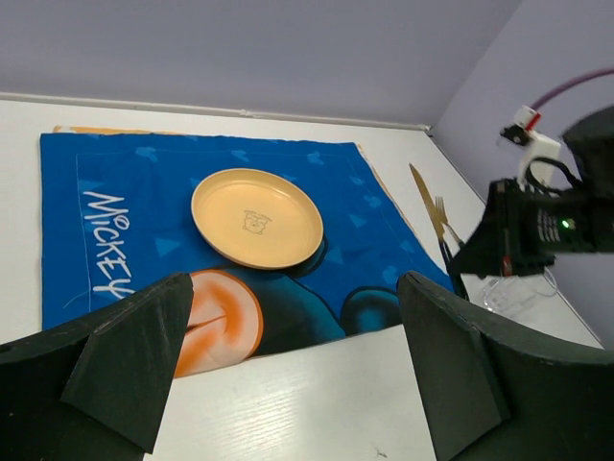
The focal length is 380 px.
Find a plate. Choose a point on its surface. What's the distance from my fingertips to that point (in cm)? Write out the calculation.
Where the fingertips would meet: at (294, 277), depth ≈ 14.9 cm
Plate: at (252, 215), depth ≈ 57.9 cm
Forward = object depth - fingertip depth = 57.9 - 14.9 = 43.0 cm
Right of the fingertips ≈ -8.2 cm
Down from the fingertips ≈ -4.8 cm
Total distance = √(forward² + right² + down²) = √(43.0² + (-8.2)² + (-4.8)²) = 44.0 cm
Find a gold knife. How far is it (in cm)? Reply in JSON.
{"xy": [434, 213], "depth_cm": 76.4}
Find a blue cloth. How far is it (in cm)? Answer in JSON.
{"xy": [120, 230], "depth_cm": 48.2}
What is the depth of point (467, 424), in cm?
8.8
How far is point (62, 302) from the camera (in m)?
0.403
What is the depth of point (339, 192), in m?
0.693
